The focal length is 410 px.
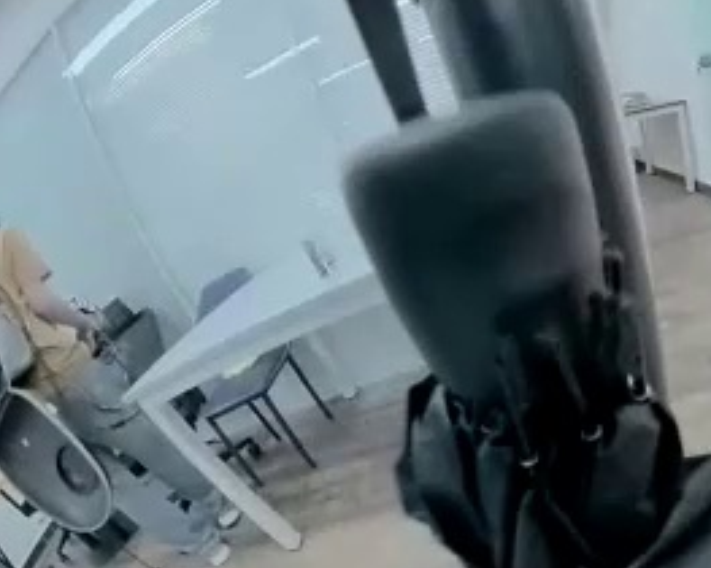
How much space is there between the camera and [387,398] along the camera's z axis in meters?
1.874

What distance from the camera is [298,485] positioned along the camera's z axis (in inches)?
65.47

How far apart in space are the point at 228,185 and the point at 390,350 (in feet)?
3.378

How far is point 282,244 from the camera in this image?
2.001 m

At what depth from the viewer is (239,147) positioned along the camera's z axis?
6.286 ft

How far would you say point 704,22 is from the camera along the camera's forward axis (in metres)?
1.664

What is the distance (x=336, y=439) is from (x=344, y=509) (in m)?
0.446

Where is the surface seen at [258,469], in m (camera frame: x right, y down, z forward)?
(-0.513, 0.837, 1.966)

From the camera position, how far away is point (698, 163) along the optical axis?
88.38 inches

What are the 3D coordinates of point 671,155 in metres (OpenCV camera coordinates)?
(2.343, -1.211, 2.635)

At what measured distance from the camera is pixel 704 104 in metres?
1.960

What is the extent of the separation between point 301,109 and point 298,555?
165.8 cm

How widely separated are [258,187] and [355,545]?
4.837 ft

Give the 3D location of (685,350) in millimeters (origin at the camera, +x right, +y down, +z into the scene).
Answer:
(1133, 187, 1103)

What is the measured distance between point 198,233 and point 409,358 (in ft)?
3.776

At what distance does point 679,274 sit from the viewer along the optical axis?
1551 mm

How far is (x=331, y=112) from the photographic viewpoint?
1749mm
